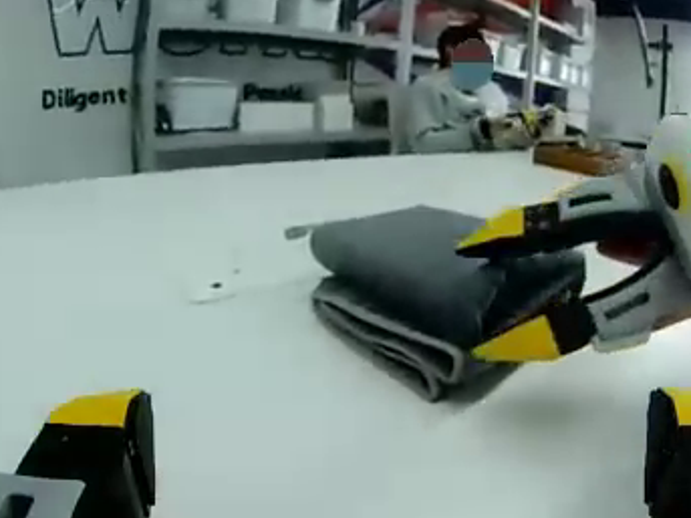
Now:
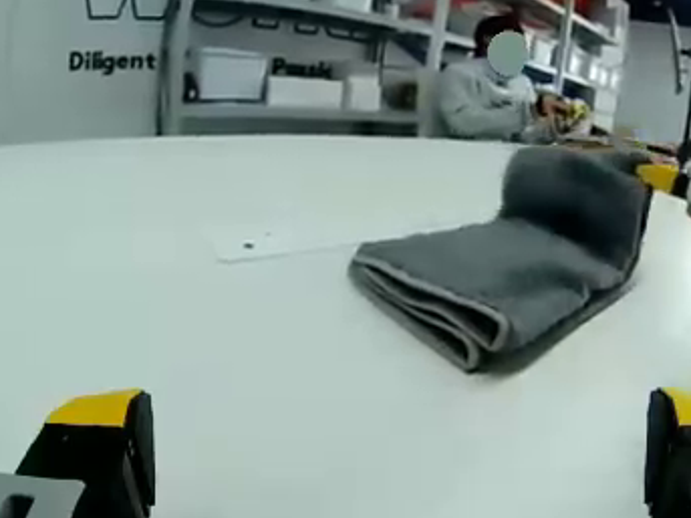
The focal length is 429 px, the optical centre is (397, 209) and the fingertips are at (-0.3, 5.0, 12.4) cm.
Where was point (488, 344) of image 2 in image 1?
[445, 374]
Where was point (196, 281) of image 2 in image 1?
[166, 323]
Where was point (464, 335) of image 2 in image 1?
[421, 366]
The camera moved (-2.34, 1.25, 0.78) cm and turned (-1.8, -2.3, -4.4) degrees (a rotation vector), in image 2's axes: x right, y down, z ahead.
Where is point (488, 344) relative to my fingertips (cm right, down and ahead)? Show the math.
Match in image 1: (445, 374)
Lens distortion: too large to triangulate
Estimated depth ~ 22.9 cm
Right of the camera ~ 5.1 cm
Down from the camera ~ 7.6 cm
From the fingertips = (right, down, depth) - fingertips = (5.1, 7.6, 22.9) - (-0.3, 5.0, 12.4) = (5.4, 2.6, 10.5) cm
Between the fingers? no
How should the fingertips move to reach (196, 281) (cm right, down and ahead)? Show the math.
Match in image 1: (166, 323)
Lens distortion: too large to triangulate
Estimated depth ~ 28.7 cm
Right of the camera ~ -14.7 cm
Down from the camera ~ 5.3 cm
From the fingertips = (right, down, depth) - fingertips = (-14.7, 5.3, 28.7) - (-0.3, 5.0, 12.4) = (-14.4, 0.3, 16.3) cm
Between the fingers? no
